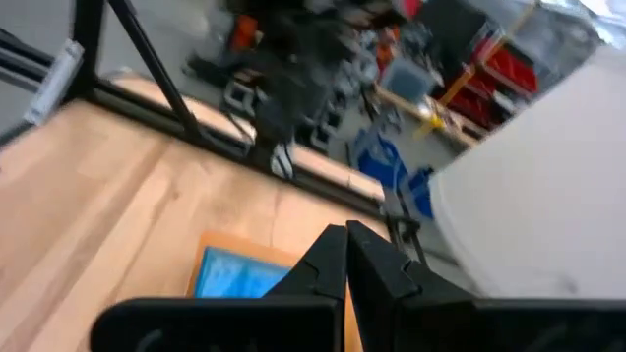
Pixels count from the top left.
The point at 598,115 has a depth from the camera of 0.25 metres.
Between the point at 373,89 and the point at 469,105, the object deeper in the scene is the point at 469,105.
The segment joining the point at 406,165 and the point at 598,115 has a length of 3.01 metres.
The estimated distance from the point at 0,213 to the point at 469,105 is 4.65 metres.
Between the point at 10,210 and the point at 411,154, the nearer to the camera turns out to be the point at 10,210.
The distance between the camera and the point at 0,213 comes out to 0.39 metres.
The distance between the camera and the point at 406,165 comes out to 3.18 metres.
The point at 10,210 and the point at 411,154 sit about 3.39 metres from each other.
